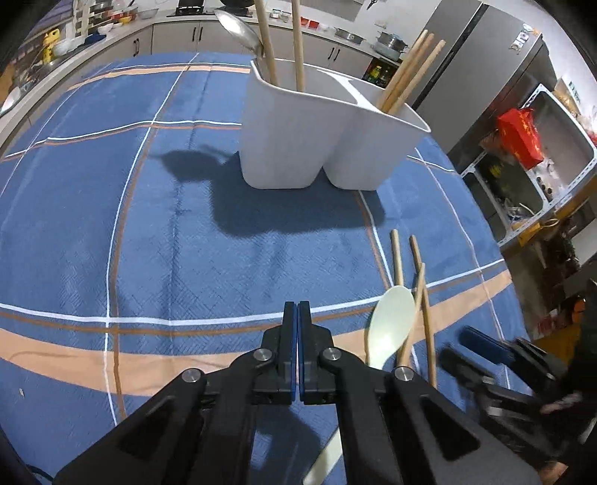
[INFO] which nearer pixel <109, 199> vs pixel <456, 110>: pixel <109, 199>
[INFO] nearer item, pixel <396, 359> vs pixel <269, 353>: pixel <269, 353>
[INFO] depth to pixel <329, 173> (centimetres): 21
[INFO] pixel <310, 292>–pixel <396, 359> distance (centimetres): 9
